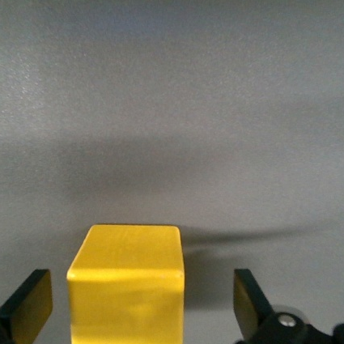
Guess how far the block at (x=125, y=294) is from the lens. approx. 0.126 m
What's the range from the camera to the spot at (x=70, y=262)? approx. 0.178 m
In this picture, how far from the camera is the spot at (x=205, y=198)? approx. 0.173 m
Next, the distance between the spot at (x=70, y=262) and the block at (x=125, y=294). approx. 0.066 m
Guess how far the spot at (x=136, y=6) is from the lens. approx. 0.149 m
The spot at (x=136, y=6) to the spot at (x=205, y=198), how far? approx. 0.104 m
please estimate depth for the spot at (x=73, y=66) approx. 0.154 m
